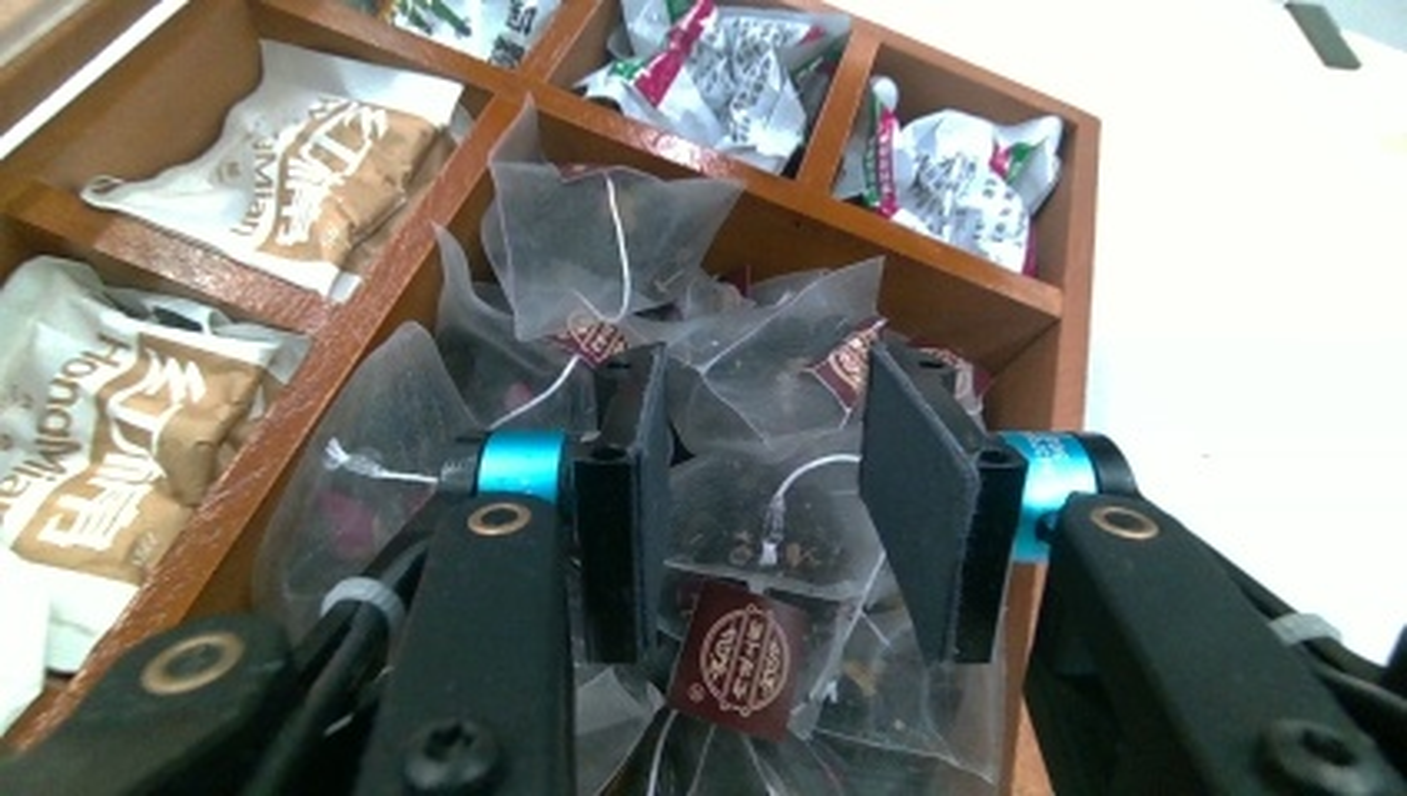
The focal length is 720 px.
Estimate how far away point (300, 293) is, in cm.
12.0
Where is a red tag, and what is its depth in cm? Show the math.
Position in the image: (741, 661)
Opposite edges: (721, 725), (763, 599)
Apparent size = √((763 − 721)² + (725 − 599)²) = 133 px
Physical size ≈ 2.0 cm
Distance = focal length × physical size ÷ apparent size = 720 × 2.0 ÷ 133 = 10.8 cm
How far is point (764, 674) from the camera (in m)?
0.112
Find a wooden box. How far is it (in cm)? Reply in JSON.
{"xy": [137, 124], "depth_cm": 13.2}
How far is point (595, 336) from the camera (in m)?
0.130
